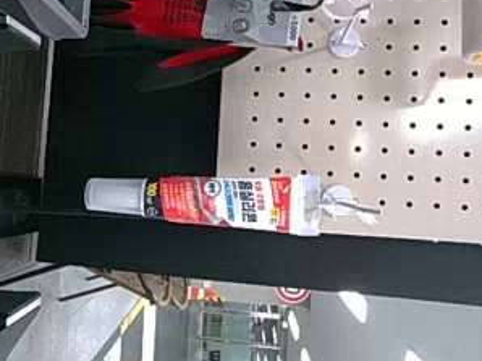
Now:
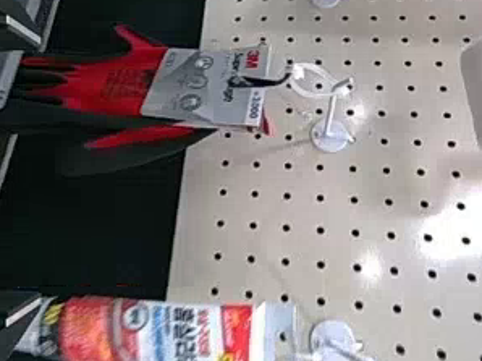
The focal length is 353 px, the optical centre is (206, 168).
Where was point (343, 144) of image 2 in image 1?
[355, 51]
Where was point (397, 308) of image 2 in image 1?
[383, 175]
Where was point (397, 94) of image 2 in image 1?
[405, 3]
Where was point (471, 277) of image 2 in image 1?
[438, 153]
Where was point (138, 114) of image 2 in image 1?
[199, 37]
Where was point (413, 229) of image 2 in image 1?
[402, 119]
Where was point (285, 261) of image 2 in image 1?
[305, 146]
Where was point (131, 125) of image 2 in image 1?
[192, 47]
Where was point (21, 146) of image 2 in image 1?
[61, 53]
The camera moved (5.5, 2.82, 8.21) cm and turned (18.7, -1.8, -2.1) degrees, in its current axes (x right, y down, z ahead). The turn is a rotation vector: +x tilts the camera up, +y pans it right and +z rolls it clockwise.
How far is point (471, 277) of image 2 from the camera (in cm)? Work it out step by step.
Match in image 1: (438, 153)
Lens distortion: small
Corrected for the turn = (438, 153) rotated by (-18.7, 1.8, 2.1) degrees = (464, 282)
Shift in x = 464 - 471 = -7 px, too small to triangulate
Depth ≈ 28.1 cm
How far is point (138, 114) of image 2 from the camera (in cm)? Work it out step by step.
Match in image 1: (199, 37)
Lens distortion: small
Corrected for the turn = (199, 37) rotated by (-18.7, 1.8, 2.1) degrees = (213, 158)
Shift in x = 213 - 138 = 75 px
Pixels from centre = 213 - 206 = 7 px
Depth = (focal length * move right - pixels from centre * move ahead) / shift = (353 * 5.5 - 7 * 8.21) / 75 = (1941.5 - 57.47) / 75 = 1884.03 / 75 = 25.1 cm
